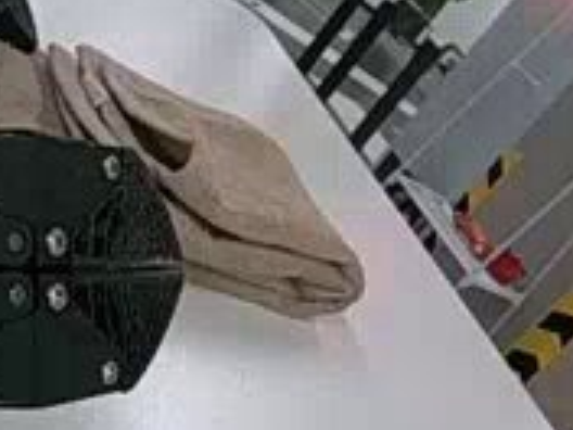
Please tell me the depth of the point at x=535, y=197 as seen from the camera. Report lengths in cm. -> 242.4 cm
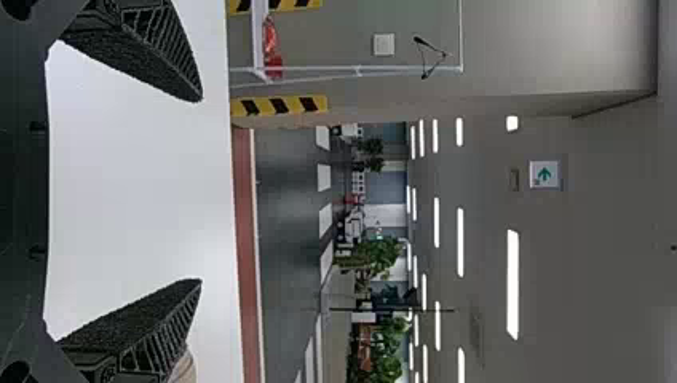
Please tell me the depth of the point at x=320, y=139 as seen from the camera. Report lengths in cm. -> 733.3 cm
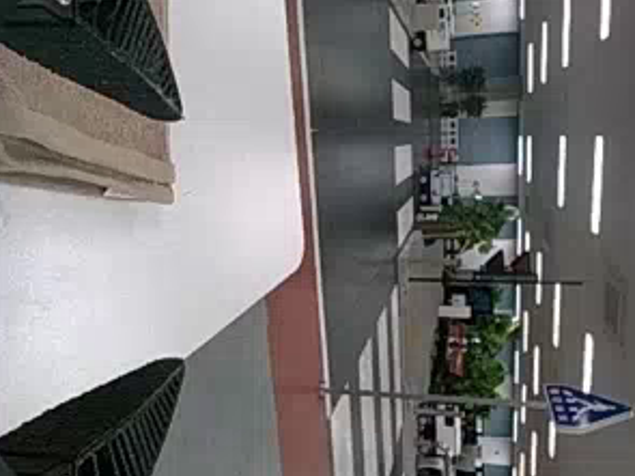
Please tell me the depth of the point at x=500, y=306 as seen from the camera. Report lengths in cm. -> 1311.2 cm
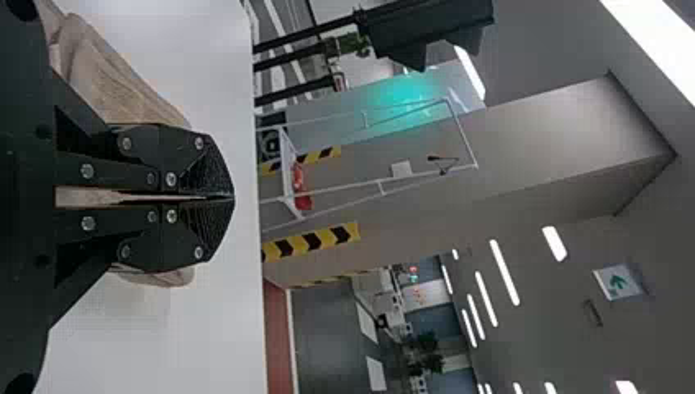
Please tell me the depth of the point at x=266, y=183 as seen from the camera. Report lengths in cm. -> 254.4 cm
